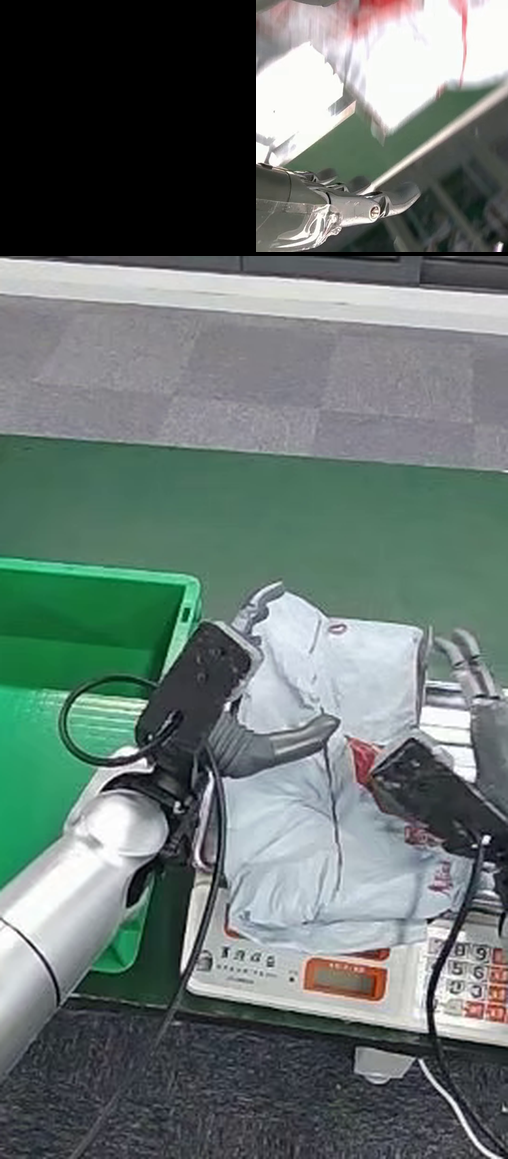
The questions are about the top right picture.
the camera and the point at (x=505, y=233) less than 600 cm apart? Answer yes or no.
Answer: yes
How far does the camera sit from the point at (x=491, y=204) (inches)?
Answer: 102.3 in
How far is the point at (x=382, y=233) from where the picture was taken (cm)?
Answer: 275.5 cm
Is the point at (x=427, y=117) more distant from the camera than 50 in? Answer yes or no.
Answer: no
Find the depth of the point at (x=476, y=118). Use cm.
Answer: 292.1 cm
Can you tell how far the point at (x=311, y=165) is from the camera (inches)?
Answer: 18.6 in
